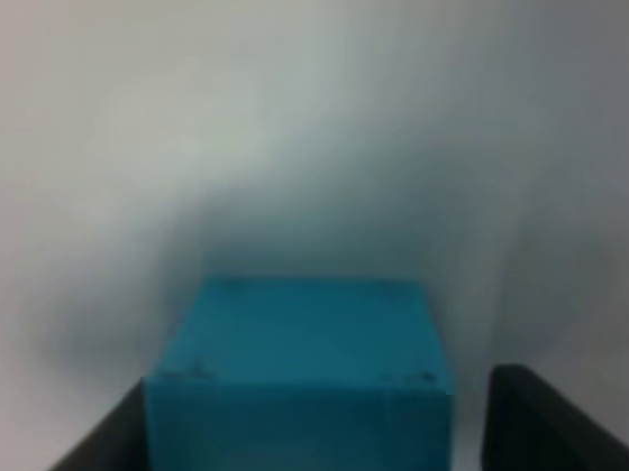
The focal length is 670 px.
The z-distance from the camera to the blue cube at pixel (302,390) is 90 millimetres.
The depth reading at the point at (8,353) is 126 millimetres.
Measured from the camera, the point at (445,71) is 110 millimetres away.
